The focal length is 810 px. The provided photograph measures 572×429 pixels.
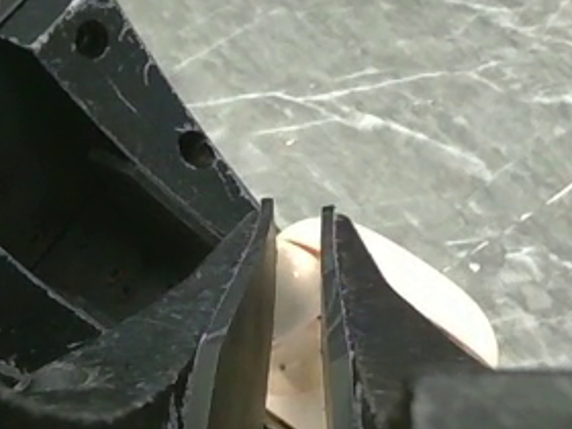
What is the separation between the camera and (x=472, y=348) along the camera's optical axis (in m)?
0.162

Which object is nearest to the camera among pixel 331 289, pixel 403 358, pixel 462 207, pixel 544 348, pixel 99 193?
pixel 403 358

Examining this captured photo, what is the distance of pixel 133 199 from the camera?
18.6 cm

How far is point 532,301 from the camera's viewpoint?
19.74 inches

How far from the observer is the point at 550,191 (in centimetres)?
54.3

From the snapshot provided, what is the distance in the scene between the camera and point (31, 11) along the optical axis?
0.156 meters

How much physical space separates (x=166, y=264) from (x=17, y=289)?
0.187ft

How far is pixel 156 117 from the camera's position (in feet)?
0.558

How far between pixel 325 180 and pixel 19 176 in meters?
0.358

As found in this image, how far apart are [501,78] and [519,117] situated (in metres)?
0.035

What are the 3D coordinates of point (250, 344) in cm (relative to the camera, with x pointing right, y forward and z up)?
(-0.5, 11.6, -1.8)

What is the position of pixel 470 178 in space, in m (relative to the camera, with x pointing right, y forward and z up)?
(0.125, 0.538, 0.025)

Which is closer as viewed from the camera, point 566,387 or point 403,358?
point 566,387

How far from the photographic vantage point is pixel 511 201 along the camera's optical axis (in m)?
0.534

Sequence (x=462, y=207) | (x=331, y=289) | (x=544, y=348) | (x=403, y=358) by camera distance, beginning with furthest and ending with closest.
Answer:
(x=462, y=207)
(x=544, y=348)
(x=331, y=289)
(x=403, y=358)

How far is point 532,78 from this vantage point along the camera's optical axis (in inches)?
23.16

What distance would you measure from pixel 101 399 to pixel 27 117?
0.363 ft

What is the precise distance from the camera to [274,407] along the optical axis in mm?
164

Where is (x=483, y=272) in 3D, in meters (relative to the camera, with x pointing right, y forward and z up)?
(0.124, 0.506, -0.036)

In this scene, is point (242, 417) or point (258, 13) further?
point (258, 13)

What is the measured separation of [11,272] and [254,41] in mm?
434

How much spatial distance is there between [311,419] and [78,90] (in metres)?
0.079

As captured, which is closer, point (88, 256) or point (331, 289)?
point (331, 289)
